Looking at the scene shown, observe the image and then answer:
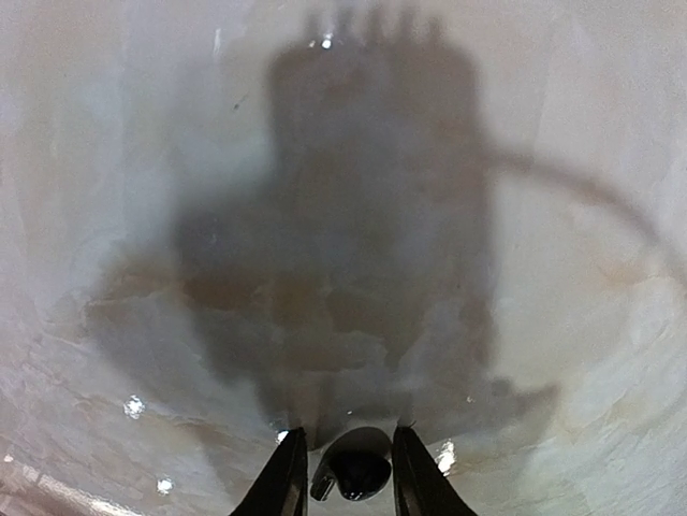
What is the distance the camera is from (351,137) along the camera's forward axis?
0.060m

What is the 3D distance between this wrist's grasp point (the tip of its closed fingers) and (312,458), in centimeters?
1.4

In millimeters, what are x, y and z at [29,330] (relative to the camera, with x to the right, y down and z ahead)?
(-97, 23, 82)

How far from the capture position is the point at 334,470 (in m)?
0.092

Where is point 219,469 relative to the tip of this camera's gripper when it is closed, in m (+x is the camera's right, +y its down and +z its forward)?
(-0.043, 0.018, 0.010)

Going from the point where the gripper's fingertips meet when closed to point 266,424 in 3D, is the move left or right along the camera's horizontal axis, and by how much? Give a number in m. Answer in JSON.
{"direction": "left", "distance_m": 0.023}

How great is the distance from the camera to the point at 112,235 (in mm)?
69

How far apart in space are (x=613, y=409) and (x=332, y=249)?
0.354 ft

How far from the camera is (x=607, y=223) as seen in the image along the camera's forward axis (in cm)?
6.6

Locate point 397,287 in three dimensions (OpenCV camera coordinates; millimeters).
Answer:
(10, 6, 72)

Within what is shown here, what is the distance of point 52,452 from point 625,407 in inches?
9.17

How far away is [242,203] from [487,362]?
6.6cm

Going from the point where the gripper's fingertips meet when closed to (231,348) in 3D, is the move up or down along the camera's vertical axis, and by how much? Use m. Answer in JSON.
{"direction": "up", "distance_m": 0.031}

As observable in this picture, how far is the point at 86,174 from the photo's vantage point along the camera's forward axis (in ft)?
0.206

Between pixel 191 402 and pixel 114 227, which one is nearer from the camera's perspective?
pixel 114 227

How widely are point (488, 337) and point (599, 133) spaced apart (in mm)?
50

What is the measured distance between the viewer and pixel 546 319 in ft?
0.249

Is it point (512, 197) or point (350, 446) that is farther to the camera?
point (350, 446)

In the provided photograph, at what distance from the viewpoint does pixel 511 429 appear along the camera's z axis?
9.3 cm

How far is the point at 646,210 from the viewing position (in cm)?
6.4

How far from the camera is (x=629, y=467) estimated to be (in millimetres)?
112

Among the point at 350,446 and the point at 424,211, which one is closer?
the point at 424,211

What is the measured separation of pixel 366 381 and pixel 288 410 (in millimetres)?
23

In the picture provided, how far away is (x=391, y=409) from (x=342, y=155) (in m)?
0.063

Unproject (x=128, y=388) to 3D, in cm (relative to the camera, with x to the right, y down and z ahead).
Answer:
(-6.3, 3.8, 8.8)
